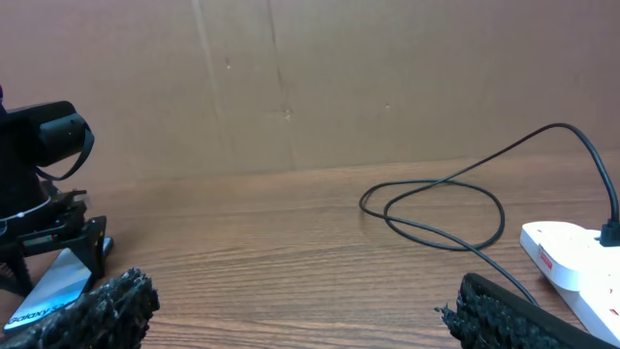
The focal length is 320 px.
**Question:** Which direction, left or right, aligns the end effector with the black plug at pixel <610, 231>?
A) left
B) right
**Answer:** B

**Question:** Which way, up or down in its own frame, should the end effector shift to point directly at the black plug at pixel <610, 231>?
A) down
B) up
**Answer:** A

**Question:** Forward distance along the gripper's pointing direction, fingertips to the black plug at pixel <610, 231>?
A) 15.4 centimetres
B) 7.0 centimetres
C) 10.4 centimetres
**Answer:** A

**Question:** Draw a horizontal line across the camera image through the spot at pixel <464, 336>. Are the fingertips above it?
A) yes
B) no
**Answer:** A

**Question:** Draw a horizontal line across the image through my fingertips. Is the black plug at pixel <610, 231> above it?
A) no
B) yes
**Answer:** B

